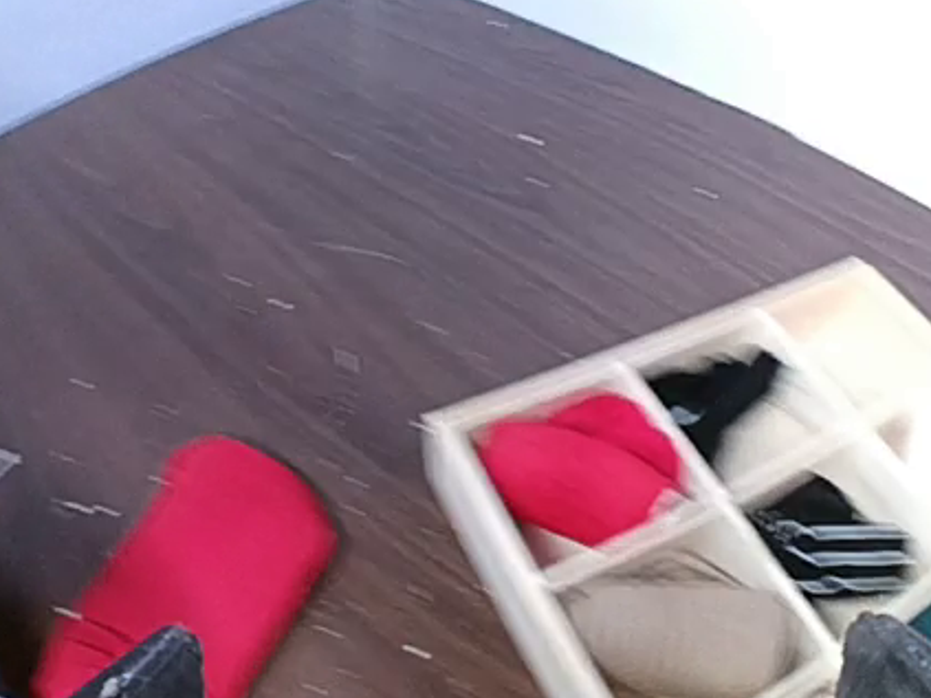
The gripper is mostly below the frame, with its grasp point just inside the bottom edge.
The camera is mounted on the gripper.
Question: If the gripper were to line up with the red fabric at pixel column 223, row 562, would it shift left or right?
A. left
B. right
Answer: A. left

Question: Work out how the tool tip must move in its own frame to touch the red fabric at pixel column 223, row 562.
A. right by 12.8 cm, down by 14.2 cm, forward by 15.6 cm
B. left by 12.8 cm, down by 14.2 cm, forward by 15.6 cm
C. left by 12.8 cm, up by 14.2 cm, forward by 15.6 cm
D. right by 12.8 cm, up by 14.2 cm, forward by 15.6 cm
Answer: B. left by 12.8 cm, down by 14.2 cm, forward by 15.6 cm

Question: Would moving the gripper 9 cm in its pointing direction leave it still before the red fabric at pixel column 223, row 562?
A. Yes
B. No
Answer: A. Yes

